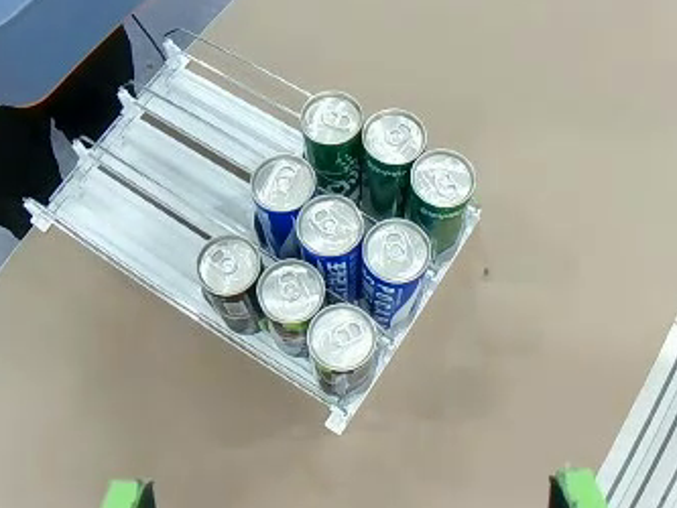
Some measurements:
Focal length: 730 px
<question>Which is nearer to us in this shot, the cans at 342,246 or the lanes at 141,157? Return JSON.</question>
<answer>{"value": "cans"}</answer>
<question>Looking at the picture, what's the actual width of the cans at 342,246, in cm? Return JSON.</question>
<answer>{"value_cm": 4.7}</answer>
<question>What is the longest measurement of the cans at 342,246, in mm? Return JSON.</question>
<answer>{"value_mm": 72}</answer>
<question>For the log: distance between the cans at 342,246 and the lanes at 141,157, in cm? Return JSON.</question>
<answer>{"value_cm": 29.3}</answer>
